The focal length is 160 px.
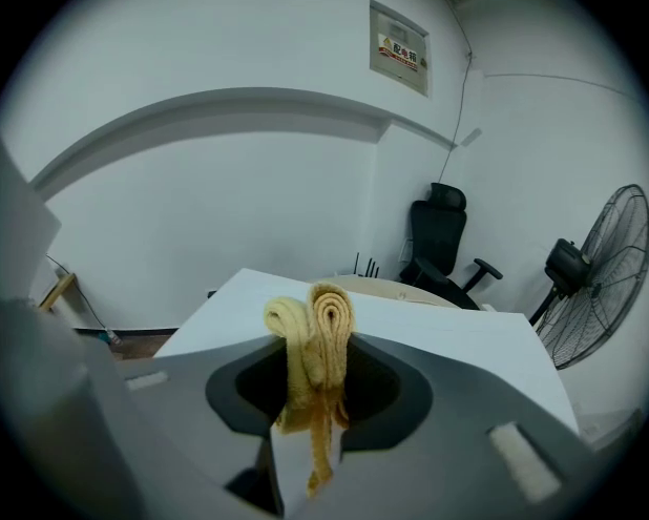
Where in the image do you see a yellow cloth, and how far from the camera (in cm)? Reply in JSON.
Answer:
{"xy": [317, 335], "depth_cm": 8.6}

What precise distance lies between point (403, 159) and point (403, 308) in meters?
1.013

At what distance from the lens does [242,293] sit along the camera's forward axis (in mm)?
181

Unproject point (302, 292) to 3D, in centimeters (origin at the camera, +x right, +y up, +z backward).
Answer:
(-2.7, -4.1, -19.4)

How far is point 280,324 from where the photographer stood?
0.092 meters

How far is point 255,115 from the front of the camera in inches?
22.26

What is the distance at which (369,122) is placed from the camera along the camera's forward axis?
0.737 metres

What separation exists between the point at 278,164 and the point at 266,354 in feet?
2.897

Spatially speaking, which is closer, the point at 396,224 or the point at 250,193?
the point at 250,193

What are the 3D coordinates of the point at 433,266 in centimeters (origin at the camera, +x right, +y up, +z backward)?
(60.3, -3.6, -78.6)

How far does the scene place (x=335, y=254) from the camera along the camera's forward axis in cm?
115.0

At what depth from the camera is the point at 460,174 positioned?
0.916m

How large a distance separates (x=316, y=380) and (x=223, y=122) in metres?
0.974

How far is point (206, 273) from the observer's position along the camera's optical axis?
0.886 metres

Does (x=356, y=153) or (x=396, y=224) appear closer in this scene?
(x=356, y=153)

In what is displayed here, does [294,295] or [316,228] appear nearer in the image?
[294,295]

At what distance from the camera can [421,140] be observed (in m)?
0.774

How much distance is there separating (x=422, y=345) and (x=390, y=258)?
116.4 centimetres
